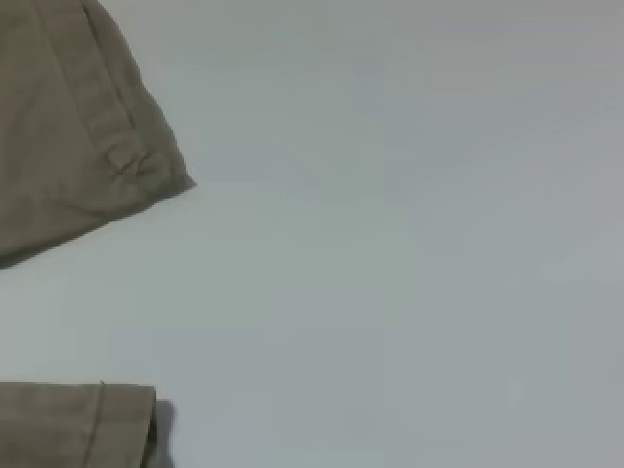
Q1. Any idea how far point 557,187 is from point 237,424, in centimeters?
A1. Approx. 19.9 centimeters

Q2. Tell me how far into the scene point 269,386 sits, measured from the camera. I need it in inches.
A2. Approx. 17.9 inches

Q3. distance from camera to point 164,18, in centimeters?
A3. Approx. 62.3 centimeters

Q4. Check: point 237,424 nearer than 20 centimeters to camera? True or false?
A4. False

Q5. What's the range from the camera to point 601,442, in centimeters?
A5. Approx. 44.5 centimeters

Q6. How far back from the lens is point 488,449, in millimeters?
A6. Approx. 439 millimeters

